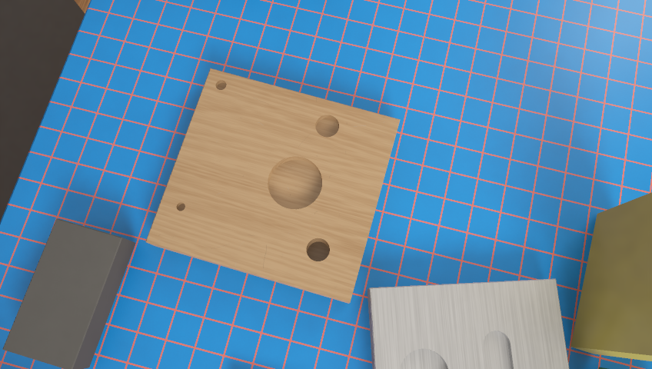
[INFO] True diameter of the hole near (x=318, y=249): 1.3 centimeters
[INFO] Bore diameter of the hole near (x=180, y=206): 0.5 centimeters
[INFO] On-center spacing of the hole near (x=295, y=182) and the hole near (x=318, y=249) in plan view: 4.2 centimeters
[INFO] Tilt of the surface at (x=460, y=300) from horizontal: 0 deg
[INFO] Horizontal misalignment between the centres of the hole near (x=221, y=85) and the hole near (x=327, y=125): 7.0 centimeters
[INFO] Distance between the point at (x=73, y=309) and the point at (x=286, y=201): 13.0 centimeters
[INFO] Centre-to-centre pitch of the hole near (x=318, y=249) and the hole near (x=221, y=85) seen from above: 11.7 centimeters
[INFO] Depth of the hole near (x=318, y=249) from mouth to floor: 1.5 centimeters
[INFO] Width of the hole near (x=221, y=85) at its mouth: 0.7 centimeters
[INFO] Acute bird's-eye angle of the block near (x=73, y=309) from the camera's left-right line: 74 deg
